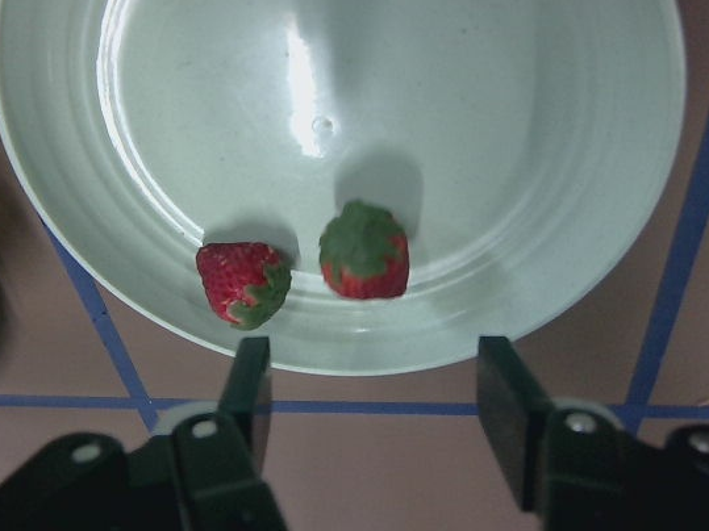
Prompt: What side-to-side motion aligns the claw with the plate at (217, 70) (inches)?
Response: 1.9 left

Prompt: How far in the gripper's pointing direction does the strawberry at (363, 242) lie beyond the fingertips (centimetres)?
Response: 4.9

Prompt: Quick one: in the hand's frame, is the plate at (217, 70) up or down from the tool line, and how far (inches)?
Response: 3.0 up

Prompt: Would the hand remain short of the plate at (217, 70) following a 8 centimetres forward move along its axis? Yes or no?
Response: no

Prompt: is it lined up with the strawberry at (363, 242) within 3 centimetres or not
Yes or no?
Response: yes

